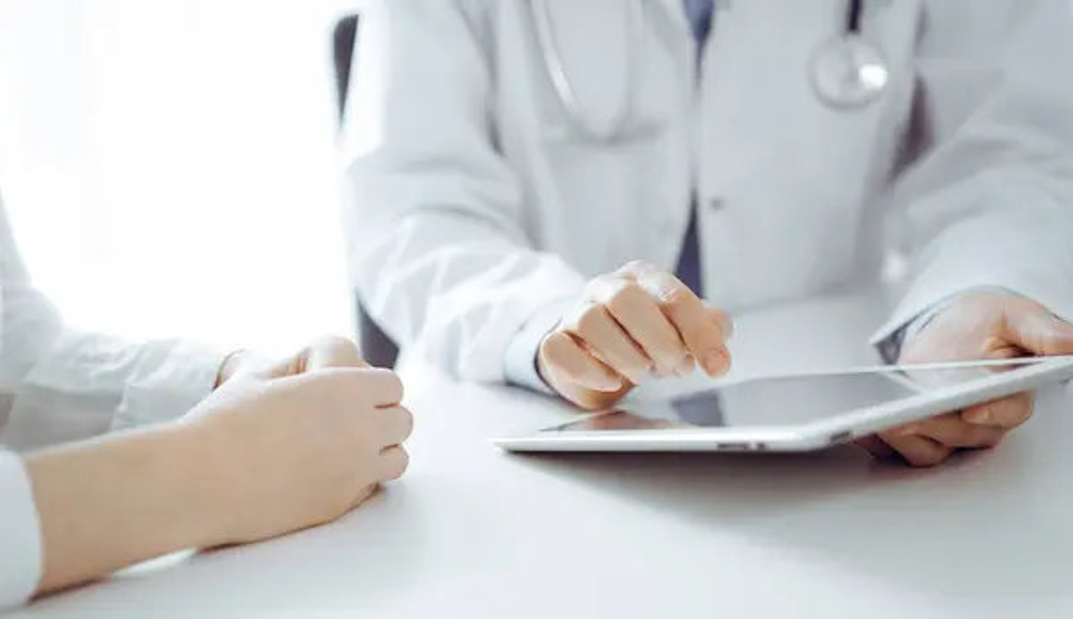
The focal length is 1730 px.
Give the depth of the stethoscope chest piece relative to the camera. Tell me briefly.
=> 42.0 inches or so.
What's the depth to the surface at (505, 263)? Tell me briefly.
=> Around 37.0 inches.
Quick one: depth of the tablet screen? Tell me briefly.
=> Maybe 28.2 inches.
